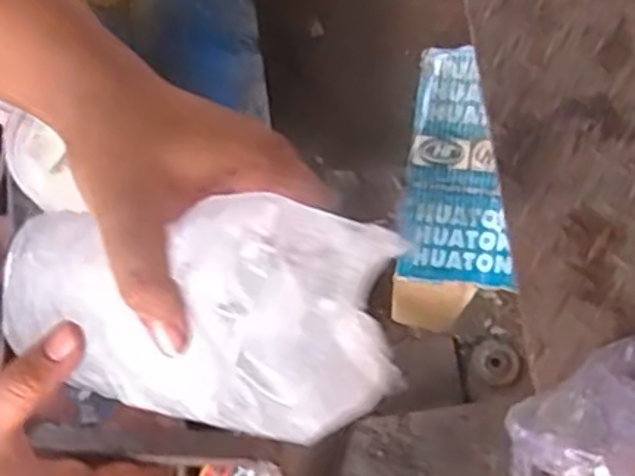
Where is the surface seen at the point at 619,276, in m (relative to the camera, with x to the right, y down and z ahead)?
(0.179, 0.023, 0.500)

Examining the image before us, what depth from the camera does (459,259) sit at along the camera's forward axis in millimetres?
956

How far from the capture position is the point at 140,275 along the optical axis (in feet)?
1.029

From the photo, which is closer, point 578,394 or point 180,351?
point 180,351

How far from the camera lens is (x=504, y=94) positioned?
524 mm

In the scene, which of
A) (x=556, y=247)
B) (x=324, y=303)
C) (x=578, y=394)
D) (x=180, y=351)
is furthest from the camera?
(x=556, y=247)

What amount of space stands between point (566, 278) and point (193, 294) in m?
0.269

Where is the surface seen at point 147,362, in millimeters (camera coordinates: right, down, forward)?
(-70, 51, 335)

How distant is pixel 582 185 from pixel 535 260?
54 mm

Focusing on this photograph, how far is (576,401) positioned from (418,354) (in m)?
0.907

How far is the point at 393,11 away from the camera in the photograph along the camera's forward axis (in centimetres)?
102.9

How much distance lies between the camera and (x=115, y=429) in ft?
1.326

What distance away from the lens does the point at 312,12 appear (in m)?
1.028

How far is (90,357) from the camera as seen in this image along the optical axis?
0.359 metres

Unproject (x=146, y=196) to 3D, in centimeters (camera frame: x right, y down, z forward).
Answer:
(-6.9, -1.7, 33.0)

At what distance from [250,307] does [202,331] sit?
0.028 metres

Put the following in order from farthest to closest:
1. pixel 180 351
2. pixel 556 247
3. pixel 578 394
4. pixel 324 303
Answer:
pixel 556 247 → pixel 578 394 → pixel 180 351 → pixel 324 303

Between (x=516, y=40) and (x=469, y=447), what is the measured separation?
19.99 inches

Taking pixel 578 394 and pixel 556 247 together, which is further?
pixel 556 247

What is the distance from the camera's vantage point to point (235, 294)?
0.306 m

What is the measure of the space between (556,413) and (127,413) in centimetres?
22.8

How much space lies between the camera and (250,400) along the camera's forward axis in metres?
0.314

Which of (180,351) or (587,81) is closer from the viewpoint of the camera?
(180,351)
